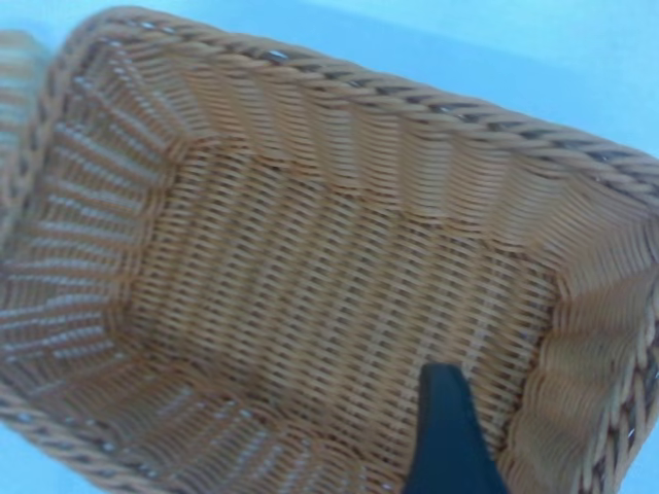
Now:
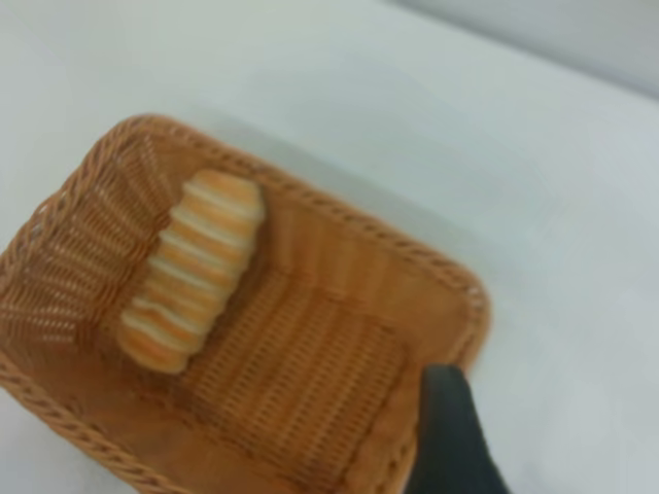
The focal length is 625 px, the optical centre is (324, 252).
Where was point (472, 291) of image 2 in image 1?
out of view
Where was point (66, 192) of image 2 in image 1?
[24, 149]
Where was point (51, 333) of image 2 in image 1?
[71, 330]
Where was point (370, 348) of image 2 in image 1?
[493, 284]
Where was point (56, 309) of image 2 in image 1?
[68, 298]
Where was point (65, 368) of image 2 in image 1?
[92, 378]
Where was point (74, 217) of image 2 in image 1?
[49, 178]
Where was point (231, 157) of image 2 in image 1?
[238, 47]
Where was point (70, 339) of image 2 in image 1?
[99, 329]
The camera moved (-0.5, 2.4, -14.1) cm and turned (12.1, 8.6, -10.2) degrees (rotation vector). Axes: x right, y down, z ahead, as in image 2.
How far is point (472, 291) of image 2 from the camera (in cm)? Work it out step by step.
Match in image 1: out of view, so can't triangulate
Depth ~ 37.9 cm
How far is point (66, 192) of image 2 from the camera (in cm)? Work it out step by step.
Match in image 1: (24, 149)
Lens distortion: small
Without the rotation = (24, 149) rotated by (-12.1, -8.6, 10.2) degrees = (-79, 215)
Shift in x = -79 - 66 = -145 px
Pixels from centre = -79 - 324 = -403 px
Depth = (focal length * move right - pixels from centre * move ahead) / shift = (625 * (-0.5) - (-403) * (-14.1)) / (-145) = (-312.5 - 5682.3) / (-145) = -5994.8 / (-145) = 41.3 cm
